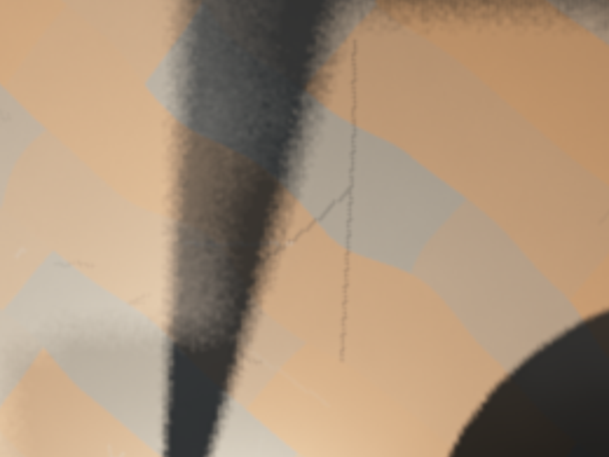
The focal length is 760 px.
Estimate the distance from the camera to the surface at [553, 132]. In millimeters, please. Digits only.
145
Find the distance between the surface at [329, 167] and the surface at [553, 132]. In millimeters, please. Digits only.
43
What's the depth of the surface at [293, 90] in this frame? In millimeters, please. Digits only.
149
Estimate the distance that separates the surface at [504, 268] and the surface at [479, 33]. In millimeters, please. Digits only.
44
